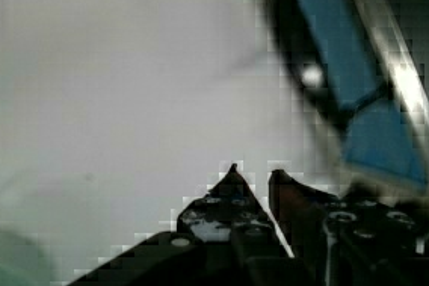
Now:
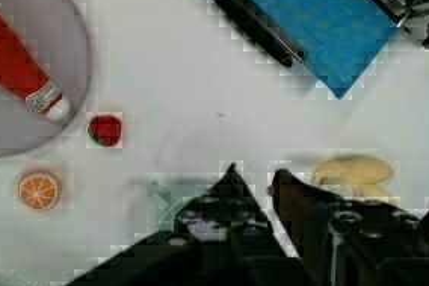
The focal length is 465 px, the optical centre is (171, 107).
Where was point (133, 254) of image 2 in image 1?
on the gripper
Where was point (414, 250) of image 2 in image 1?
on the gripper
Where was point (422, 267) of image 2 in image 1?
on the gripper
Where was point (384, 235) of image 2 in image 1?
on the gripper
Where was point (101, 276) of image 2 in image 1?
on the gripper
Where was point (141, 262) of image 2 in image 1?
on the gripper
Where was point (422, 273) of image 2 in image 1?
on the gripper
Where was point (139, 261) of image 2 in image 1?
on the gripper
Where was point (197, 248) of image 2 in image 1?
on the gripper
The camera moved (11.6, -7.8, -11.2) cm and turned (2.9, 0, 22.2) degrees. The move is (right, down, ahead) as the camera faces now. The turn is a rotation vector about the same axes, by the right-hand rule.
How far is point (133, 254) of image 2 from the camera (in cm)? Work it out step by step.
Match in image 1: it moves with the camera, so can't triangulate
Estimated depth: about 11.0 cm
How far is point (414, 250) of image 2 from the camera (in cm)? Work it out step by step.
Match in image 1: it moves with the camera, so can't triangulate
Estimated depth: about 10.2 cm
